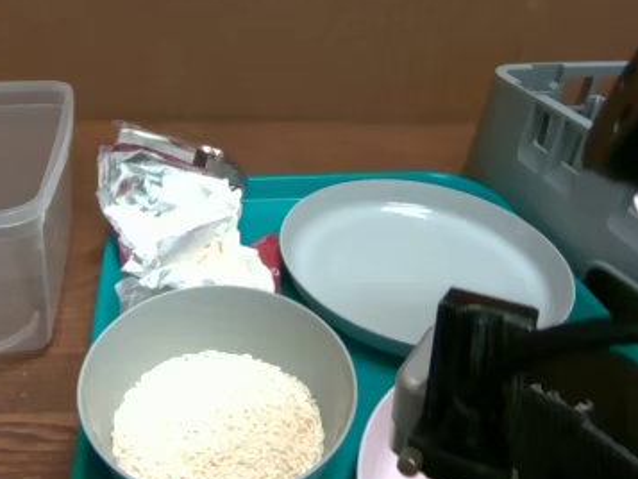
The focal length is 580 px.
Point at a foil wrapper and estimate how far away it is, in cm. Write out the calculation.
Position in the image: (172, 184)
Edges: (110, 225), (242, 197)
Apparent size = sqrt((242 - 110)^2 + (225 - 197)^2) = 135 px
True size: about 8.7 cm
Distance = focal length * true size / apparent size = 580 * 8.7 / 135 = 37.4 cm
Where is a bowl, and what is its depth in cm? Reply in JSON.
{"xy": [208, 319], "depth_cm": 30.3}
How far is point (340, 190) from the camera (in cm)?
45.4
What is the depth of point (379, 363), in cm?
32.4
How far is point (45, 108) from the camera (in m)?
0.406
